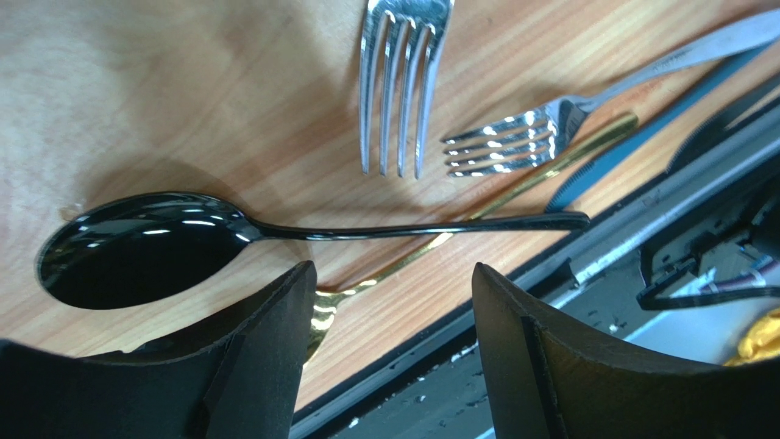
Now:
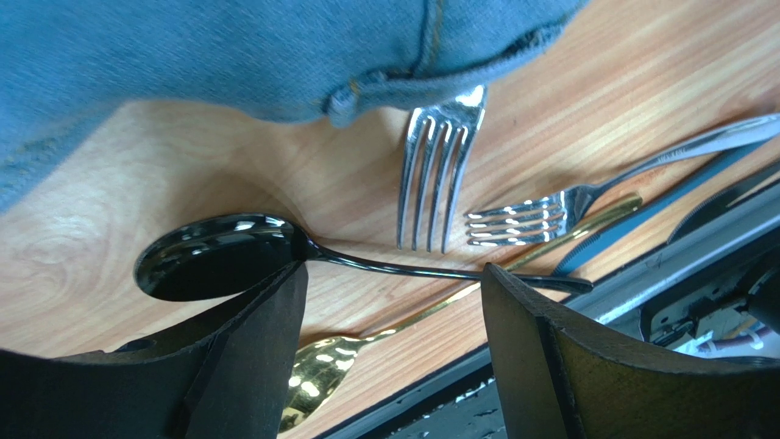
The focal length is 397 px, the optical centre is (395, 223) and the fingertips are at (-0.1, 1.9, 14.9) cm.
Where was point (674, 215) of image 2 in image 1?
[673, 138]
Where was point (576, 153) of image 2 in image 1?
[563, 62]
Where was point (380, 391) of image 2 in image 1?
[368, 353]
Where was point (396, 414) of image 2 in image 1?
[389, 379]
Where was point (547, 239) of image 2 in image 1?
[536, 164]
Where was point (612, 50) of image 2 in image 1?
out of view
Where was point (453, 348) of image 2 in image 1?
[443, 300]
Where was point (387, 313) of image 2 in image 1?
[365, 262]
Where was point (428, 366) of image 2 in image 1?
[418, 323]
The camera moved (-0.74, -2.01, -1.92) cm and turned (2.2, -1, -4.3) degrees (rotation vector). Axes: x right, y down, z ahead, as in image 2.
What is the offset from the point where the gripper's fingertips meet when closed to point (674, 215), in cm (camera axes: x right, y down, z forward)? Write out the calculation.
Match in image 1: (673, 138)
Lens distortion: small
Corrected for the turn = (673, 138) rotated by (-2.2, 1, 4.3) degrees = (687, 174)
Shift in y = 174 − 215 = -41 px
Pixels from centre = 174 − 223 = -49 px
Depth = (focal length × move down − pixels from centre × move ahead) / shift = (397 × (-2.01) − (-49) × (-1.92)) / (-41) = (-797.97 − 94.08) / (-41) = -892.05 / (-41) = 21.8 cm
Right of the camera ≈ 15.5 cm
Down from the camera ≈ -0.4 cm
From the fingertips = (right, down, depth) − fingertips = (15.5, -0.4, 21.8) − (-0.1, 1.9, 14.9) = (15.6, -2.3, 6.9) cm
Between the fingers? no
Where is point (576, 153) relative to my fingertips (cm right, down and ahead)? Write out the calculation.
Match in image 1: (563, 62)
Lens distortion: small
Corrected for the turn = (563, 62) rotated by (-2.2, 1, 4.3) degrees = (580, 91)
Shift in y = 91 − 153 = -62 px
Pixels from centre = 91 − 223 = -132 px
Depth = (focal length × move down − pixels from centre × move ahead) / shift = (397 × (-2.01) − (-132) × (-1.92)) / (-62) = (-797.97 − 253.44) / (-62) = -1051.41 / (-62) = 17.0 cm
Right of the camera = (x − centre x) × depth / focal length = (576 − 395) × 17.0 / 397 = 7.8 cm
Down from the camera = (y − centre y) × depth / focal length = (153 − 223) × 17.0 / 397 = -3.0 cm
From the fingertips = (right, down, depth) − fingertips = (7.8, -3.0, 17.0) − (-0.1, 1.9, 14.9) = (7.9, -4.9, 2.1) cm
Between the fingers? no
